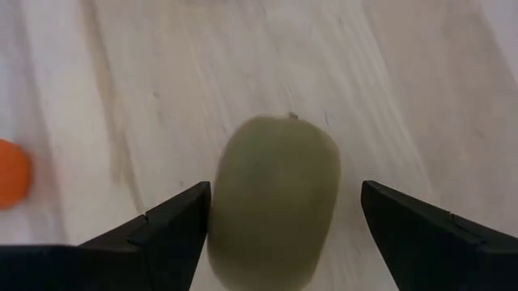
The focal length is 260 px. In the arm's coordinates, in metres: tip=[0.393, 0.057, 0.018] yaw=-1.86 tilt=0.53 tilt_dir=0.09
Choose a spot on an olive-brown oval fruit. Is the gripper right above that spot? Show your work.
Olive-brown oval fruit: pixel (278, 179)
Spot straight below the gripper: (285, 191)
Gap right in the picture: about 0.000 m
Gap up in the picture: about 0.005 m
Picture right, in the arm's axes = (cos(yaw), sin(yaw)) = (cos(-1.86), sin(-1.86)) = (-0.285, -0.958)
Picture up, in the arm's axes = (-sin(yaw), cos(yaw)) = (0.958, -0.285)
Move = gap right * picture right + gap up * picture up = 0.000 * (-0.285, -0.958) + 0.005 * (0.958, -0.285) = (0.005, -0.001) m
Target = tip + move = (0.393, 0.057) + (0.005, -0.001) = (0.398, 0.056) m
Distance to move = sqrt(0.005^2 + (-0.001)^2) = 0.005 m
Lined up (within 0.02 m)? 0.005 < 0.02, so yes
